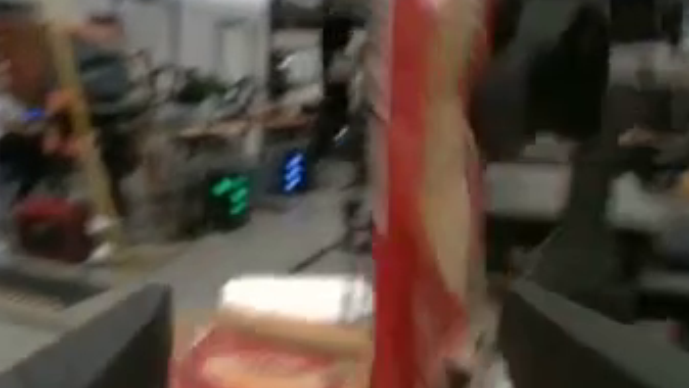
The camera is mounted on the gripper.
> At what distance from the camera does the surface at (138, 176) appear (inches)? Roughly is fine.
Around 187 in.
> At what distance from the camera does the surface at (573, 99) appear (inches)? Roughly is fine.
Around 11 in.
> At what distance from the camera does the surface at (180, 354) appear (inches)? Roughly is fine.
Around 23 in.
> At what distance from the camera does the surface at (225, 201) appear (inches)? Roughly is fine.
Around 197 in.
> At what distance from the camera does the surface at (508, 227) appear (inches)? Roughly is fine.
Around 37 in.
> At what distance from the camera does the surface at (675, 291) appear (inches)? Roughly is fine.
Around 36 in.
